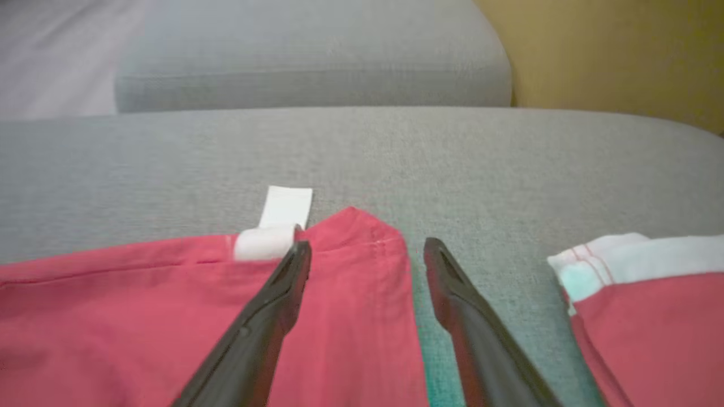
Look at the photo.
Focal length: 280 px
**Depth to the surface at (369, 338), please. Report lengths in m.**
0.111

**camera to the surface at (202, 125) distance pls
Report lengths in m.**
0.213

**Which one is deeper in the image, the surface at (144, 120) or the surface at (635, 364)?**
surface at (144, 120)

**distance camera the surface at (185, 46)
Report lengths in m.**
0.332

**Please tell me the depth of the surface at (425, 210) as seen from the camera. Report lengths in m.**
0.158

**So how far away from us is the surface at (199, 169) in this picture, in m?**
0.177

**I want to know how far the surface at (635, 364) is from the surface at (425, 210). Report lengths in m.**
0.106

